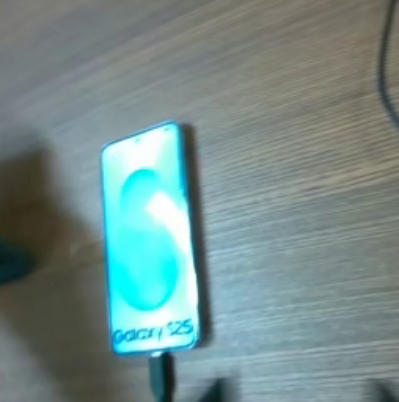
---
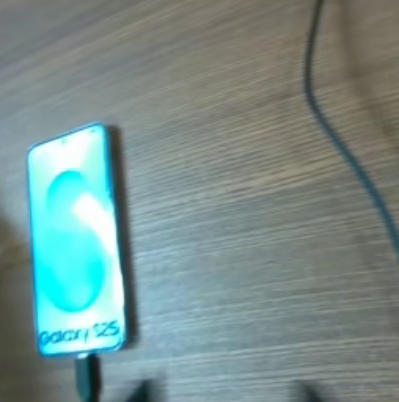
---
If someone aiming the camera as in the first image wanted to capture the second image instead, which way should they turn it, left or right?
Right.
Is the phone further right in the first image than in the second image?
Yes.
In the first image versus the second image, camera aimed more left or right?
Left.
